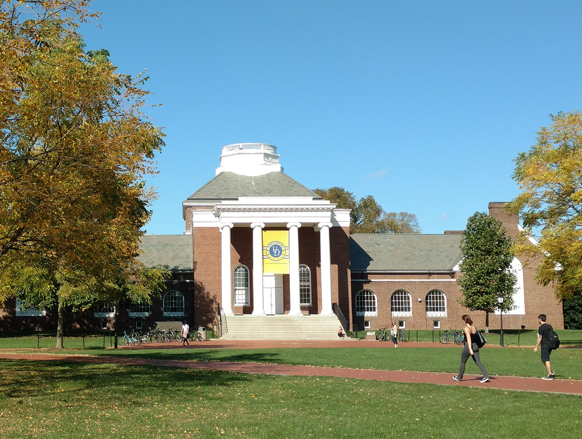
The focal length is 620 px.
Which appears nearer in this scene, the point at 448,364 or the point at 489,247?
the point at 448,364

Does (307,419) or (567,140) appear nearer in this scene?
(307,419)

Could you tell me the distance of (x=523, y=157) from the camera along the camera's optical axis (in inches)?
1553

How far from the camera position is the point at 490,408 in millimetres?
12195

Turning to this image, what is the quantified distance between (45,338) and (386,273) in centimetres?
2502

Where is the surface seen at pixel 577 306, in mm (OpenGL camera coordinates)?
(23082, -7042, -50188)

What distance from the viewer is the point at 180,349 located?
3022 centimetres

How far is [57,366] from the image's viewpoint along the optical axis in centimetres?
2038

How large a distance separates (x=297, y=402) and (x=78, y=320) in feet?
116

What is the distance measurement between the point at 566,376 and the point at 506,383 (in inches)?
99.3

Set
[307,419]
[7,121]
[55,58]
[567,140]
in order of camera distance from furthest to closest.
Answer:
[567,140], [55,58], [7,121], [307,419]

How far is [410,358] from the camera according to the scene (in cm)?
2366

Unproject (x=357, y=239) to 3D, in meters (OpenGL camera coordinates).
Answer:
(5.69, -1.71, -53.19)

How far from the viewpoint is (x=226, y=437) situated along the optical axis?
9828 millimetres

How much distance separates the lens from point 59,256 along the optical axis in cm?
1614

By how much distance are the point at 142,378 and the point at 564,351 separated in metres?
18.9

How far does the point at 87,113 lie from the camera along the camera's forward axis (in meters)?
15.8

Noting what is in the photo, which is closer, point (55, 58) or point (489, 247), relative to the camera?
point (55, 58)

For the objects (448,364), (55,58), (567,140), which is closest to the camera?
(55,58)

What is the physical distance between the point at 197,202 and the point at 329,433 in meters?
41.0

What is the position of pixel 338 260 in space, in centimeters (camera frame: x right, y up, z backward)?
(352, -304, -4638)

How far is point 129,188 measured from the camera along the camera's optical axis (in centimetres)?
2169

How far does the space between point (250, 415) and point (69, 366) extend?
1109 cm
